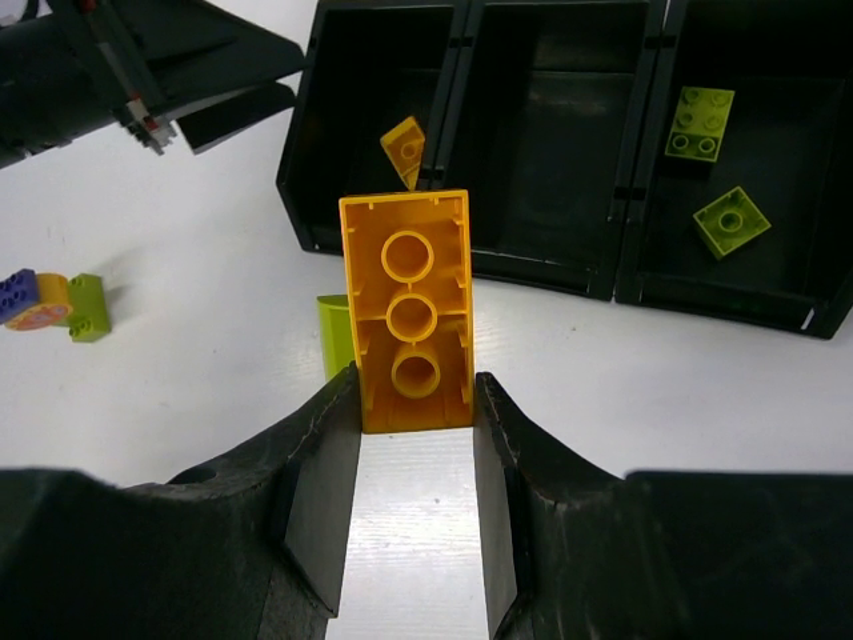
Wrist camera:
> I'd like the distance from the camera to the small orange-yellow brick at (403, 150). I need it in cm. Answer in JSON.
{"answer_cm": 40}
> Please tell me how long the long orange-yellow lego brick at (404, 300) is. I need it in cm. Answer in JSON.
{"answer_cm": 6}
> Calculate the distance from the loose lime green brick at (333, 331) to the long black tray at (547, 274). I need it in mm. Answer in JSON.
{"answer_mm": 212}
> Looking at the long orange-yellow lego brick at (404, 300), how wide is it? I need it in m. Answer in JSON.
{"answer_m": 0.03}
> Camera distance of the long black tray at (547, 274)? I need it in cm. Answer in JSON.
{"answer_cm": 34}
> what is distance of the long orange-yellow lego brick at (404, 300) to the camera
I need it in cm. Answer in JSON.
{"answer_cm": 14}
